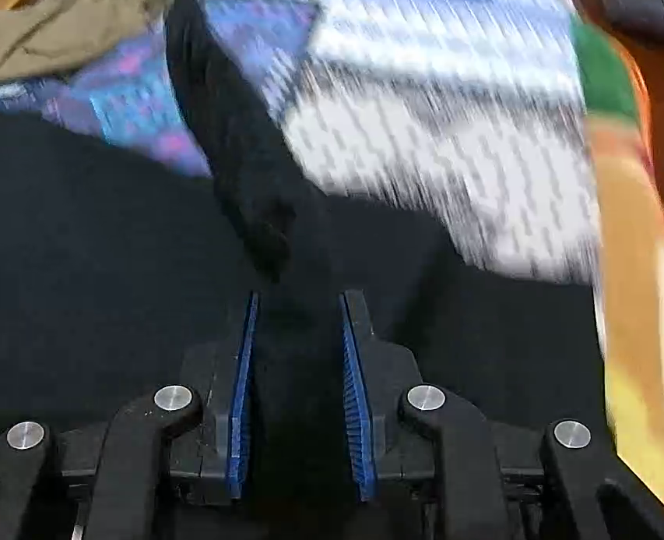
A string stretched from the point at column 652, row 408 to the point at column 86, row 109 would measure 0.450 m.
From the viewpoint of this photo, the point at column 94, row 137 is 0.265 m away.
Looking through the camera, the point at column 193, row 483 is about 0.068 m away.
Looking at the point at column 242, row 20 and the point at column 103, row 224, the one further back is the point at column 242, row 20.
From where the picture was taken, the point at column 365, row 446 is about 0.075 m away.
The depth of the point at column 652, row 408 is 0.224 m.
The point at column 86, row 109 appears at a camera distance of 0.335 m.
